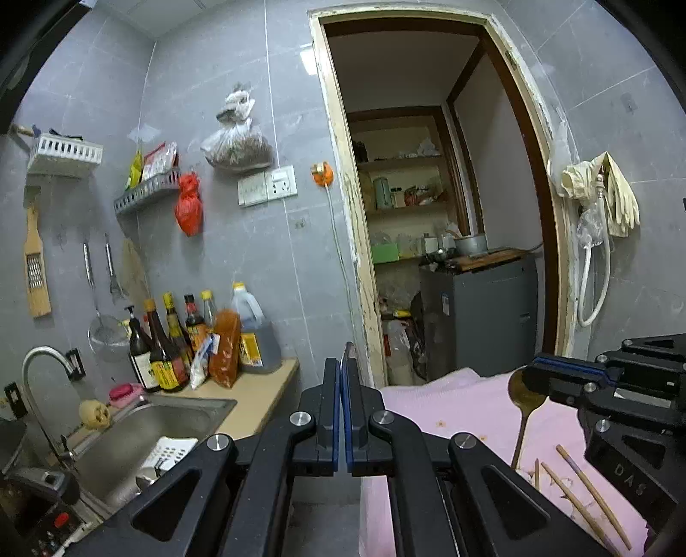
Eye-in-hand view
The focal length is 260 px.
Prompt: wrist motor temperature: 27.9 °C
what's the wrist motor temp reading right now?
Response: 27.9 °C

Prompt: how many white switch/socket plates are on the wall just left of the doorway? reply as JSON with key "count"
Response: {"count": 2}

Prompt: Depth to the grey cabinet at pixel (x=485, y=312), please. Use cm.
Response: approx. 104 centimeters

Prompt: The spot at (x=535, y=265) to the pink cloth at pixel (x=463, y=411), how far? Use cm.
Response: approx. 102 centimeters

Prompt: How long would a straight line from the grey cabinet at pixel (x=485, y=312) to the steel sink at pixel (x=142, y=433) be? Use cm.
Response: approx. 133 centimeters

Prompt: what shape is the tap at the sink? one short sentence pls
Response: The tap has a curved, gooseneck shape.

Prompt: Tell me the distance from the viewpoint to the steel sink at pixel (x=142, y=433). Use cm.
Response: approx. 50 centimeters

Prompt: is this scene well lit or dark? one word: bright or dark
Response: bright

